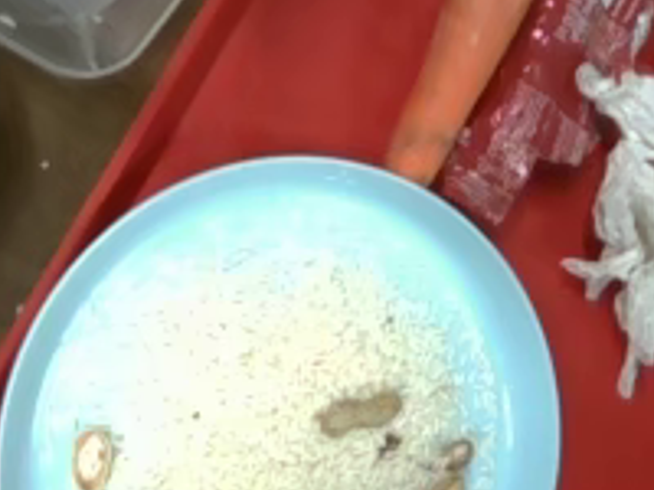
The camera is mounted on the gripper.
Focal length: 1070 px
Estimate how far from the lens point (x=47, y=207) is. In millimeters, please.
333 mm
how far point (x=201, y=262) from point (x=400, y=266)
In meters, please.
0.068 m
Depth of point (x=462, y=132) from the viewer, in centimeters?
36.0 cm
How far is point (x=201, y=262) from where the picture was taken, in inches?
13.4 in
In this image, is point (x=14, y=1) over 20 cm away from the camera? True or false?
true
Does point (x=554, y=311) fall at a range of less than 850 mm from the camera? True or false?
true
